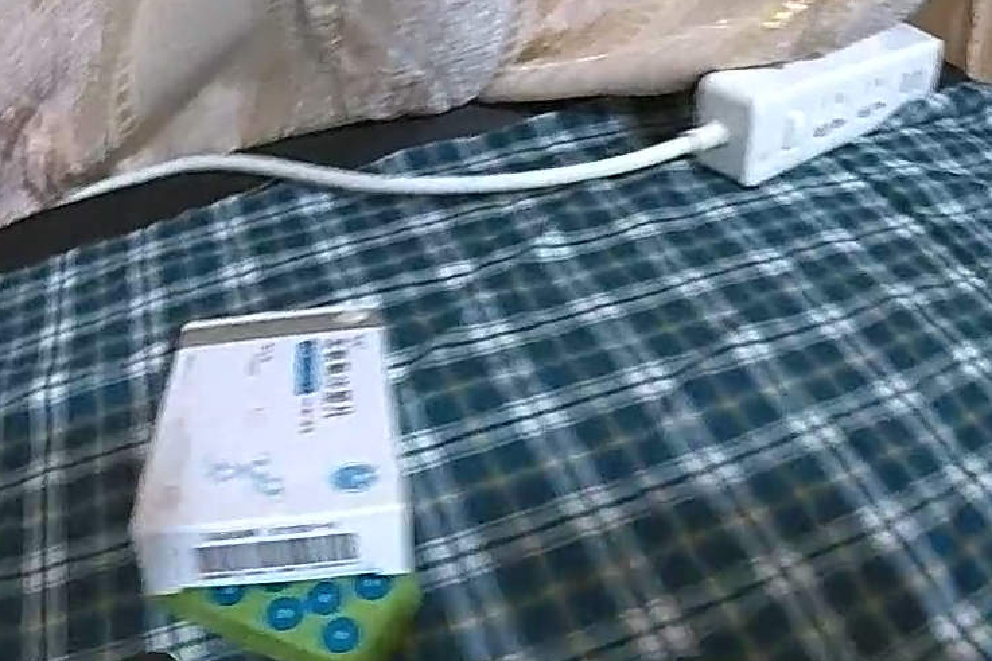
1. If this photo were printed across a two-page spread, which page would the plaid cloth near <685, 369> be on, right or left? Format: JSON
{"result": "right"}
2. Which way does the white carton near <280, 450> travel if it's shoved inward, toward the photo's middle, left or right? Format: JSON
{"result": "right"}
